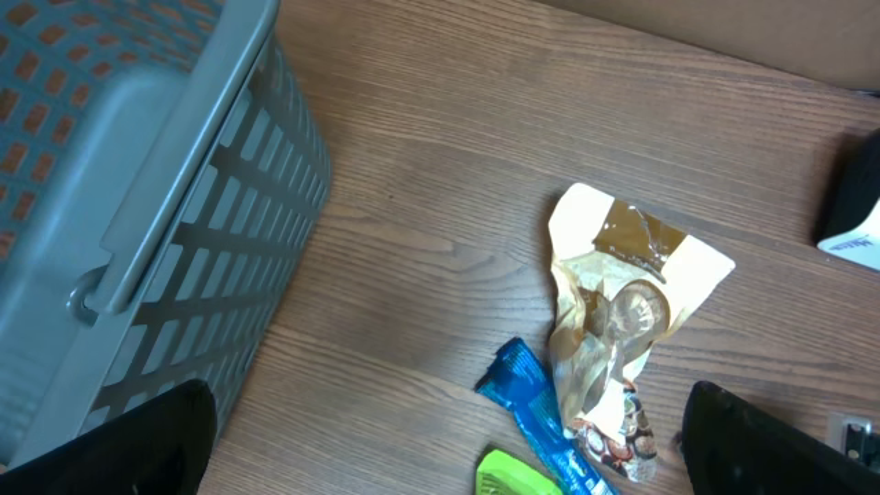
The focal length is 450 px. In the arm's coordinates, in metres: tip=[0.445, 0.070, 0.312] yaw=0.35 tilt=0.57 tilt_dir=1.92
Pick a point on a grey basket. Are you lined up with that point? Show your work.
Grey basket: pixel (167, 164)
Going straight down, the gripper lands at: (438, 326)
Error right in the image ≈ -0.090 m
Error up in the image ≈ 0.066 m
Image right, in the arm's axes = (cos(yaw), sin(yaw)) = (cos(0.35), sin(0.35)) = (0.939, 0.343)
Image up, in the arm's axes = (-sin(yaw), cos(yaw)) = (-0.343, 0.939)
Move = error right × image right + error up × image up = -0.090 × (0.939, 0.343) + 0.066 × (-0.343, 0.939) = (-0.107, 0.031) m
Goal = tip + move = (0.445, 0.070) + (-0.107, 0.031) = (0.338, 0.101) m
Distance to move = √((-0.107)² + 0.031²) = 0.111 m
Lined up (within 0.02 m)? 0.111 ≥ 0.02, so no
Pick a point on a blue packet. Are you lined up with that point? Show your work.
Blue packet: pixel (514, 384)
Going straight down, the gripper lands at: (438, 326)
Error right in the image ≈ 0.065 m
Error up in the image ≈ -0.046 m
Image right, in the arm's axes = (cos(yaw), sin(yaw)) = (cos(0.35), sin(0.35)) = (0.939, 0.343)
Image up, in the arm's axes = (-sin(yaw), cos(yaw)) = (-0.343, 0.939)
Move = error right × image right + error up × image up = 0.065 × (0.939, 0.343) + (-0.046) × (-0.343, 0.939) = (0.077, -0.021) m
Goal = tip + move = (0.445, 0.070) + (0.077, -0.021) = (0.522, 0.049) m
Distance to move = √(0.077² + (-0.021)²) = 0.080 m
Lined up (within 0.02 m)? 0.080 ≥ 0.02, so no
